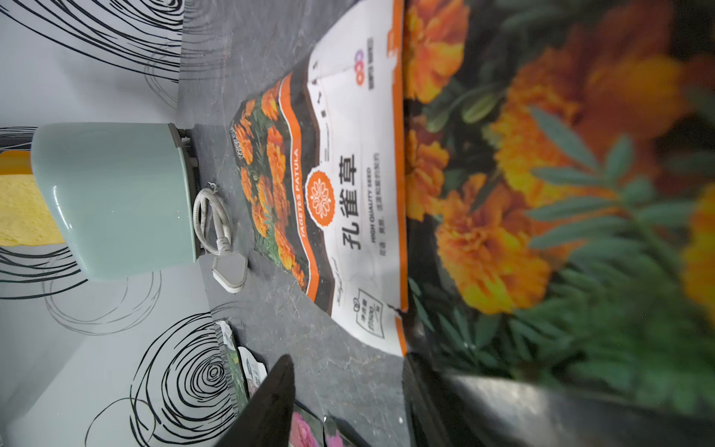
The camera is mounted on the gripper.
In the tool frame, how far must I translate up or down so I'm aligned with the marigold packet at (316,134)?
Up: 72 mm

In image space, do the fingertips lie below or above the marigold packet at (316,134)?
Below

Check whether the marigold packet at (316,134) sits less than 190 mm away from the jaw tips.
Yes

